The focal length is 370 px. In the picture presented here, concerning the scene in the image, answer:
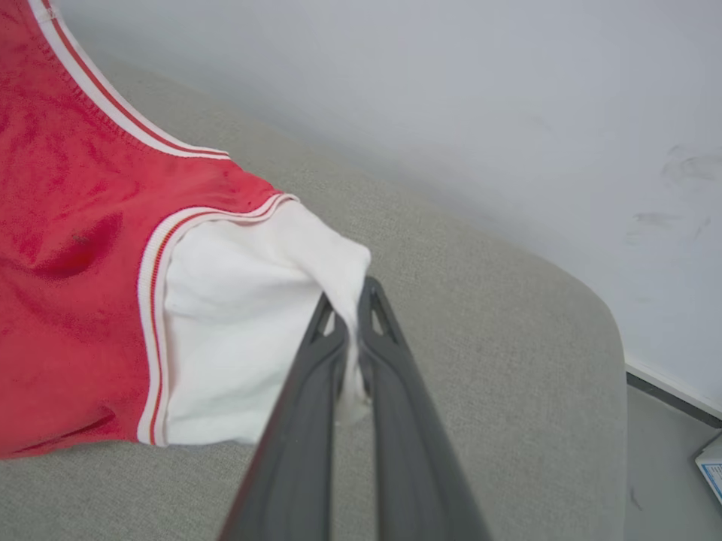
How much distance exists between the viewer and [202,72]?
590mm

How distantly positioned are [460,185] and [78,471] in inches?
21.77

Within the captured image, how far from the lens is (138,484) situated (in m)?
0.237

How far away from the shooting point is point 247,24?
1.639 feet

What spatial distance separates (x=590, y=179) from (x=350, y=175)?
0.323 meters

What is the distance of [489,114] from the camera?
0.474 metres

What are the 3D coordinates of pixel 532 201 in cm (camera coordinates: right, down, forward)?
(25.3, -10.2, 54.5)

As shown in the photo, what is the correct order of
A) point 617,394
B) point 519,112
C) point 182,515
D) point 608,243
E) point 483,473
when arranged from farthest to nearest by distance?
point 608,243 → point 519,112 → point 617,394 → point 483,473 → point 182,515

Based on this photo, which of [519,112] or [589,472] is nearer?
[589,472]

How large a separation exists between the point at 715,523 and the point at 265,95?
1.159 m

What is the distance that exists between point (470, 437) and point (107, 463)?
273mm

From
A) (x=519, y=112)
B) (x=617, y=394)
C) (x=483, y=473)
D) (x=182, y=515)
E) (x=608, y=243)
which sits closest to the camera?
(x=182, y=515)

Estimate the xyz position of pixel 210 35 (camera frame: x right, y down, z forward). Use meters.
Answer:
(-0.228, -0.356, 0.533)

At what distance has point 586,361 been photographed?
383 millimetres

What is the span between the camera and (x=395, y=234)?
39.4cm

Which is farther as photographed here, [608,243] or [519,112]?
[608,243]

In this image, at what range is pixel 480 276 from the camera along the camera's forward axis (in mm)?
397

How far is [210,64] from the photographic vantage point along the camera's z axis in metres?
0.573

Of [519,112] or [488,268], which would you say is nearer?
[488,268]

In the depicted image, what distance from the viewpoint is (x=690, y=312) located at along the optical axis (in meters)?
0.586

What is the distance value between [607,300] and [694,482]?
0.465 meters

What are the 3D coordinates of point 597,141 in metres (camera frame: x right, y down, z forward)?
(0.289, -0.158, 0.448)

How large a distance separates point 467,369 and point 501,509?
0.110m
